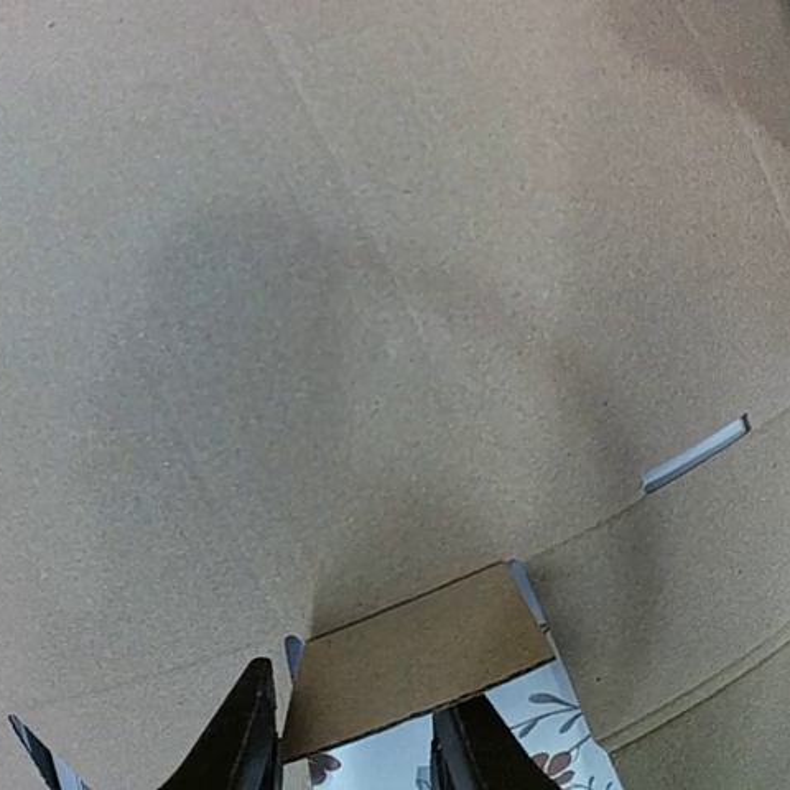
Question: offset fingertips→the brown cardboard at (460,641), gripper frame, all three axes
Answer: Right: 19 millimeters, up: 8 millimeters, forward: 2 millimeters

